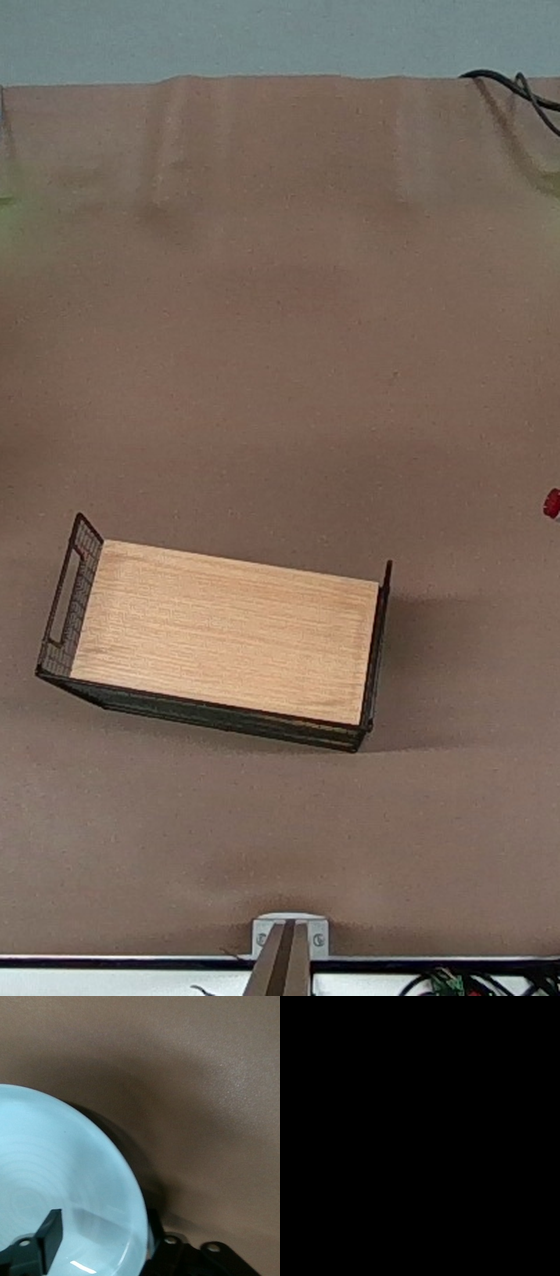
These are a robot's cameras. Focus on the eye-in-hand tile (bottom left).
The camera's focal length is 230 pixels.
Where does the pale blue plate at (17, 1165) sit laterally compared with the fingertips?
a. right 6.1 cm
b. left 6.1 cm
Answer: b. left 6.1 cm
